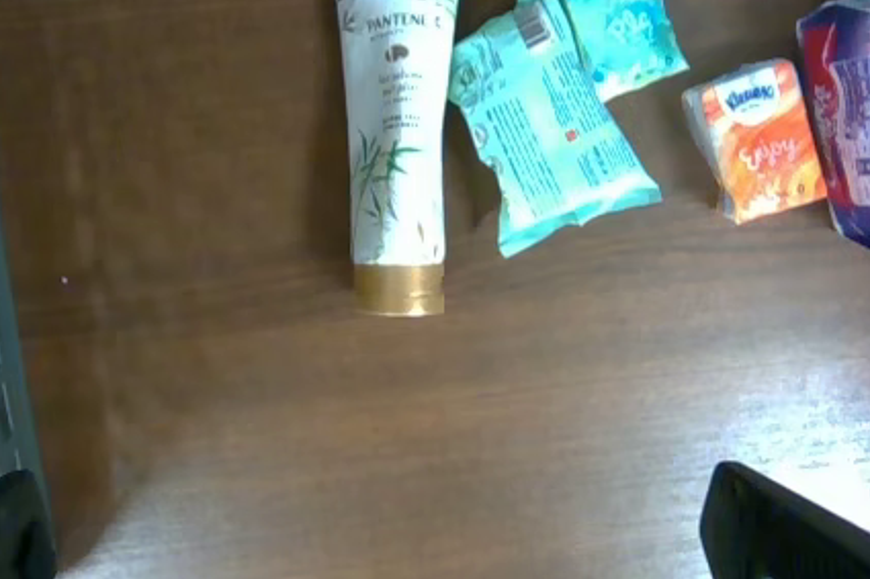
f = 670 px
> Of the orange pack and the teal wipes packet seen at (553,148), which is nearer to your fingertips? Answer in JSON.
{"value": "teal wipes packet"}
